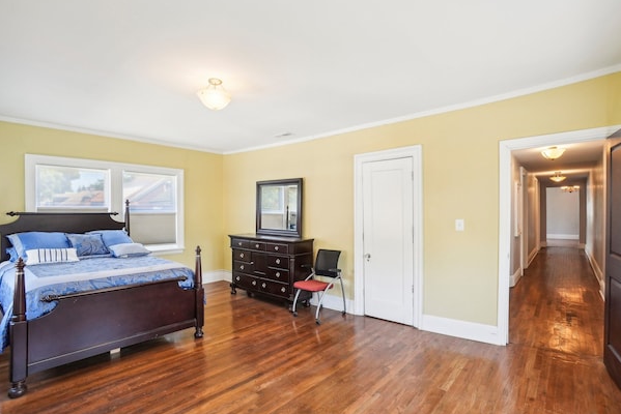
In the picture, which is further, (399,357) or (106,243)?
(106,243)

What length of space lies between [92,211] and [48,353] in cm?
271

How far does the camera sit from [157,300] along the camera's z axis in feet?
10.8

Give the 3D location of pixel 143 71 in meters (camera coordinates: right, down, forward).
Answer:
(-1.40, -1.13, 2.74)

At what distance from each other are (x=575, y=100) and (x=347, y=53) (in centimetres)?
214

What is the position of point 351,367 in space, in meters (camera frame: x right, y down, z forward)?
(0.37, 1.43, 2.86)

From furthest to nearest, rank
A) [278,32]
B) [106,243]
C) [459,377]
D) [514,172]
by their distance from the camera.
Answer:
[514,172], [106,243], [459,377], [278,32]

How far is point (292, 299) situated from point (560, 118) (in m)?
3.65

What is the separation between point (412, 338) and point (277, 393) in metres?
1.71

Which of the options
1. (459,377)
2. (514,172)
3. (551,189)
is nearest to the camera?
(459,377)

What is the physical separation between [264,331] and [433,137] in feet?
9.77

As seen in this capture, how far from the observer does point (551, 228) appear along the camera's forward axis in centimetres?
1393

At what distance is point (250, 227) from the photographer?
5993mm

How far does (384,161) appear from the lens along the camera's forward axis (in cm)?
415

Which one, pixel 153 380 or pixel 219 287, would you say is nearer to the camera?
pixel 153 380

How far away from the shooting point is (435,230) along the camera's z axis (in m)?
3.71

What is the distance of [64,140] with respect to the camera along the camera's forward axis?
4.57 meters

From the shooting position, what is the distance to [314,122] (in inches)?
169

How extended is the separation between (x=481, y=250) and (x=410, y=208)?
0.91m

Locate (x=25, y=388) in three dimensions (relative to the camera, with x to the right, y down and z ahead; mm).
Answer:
(-2182, 1393, 2504)

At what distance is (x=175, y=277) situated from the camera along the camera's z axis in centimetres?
343

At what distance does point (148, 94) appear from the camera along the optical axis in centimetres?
328

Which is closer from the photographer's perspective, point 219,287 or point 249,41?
point 249,41
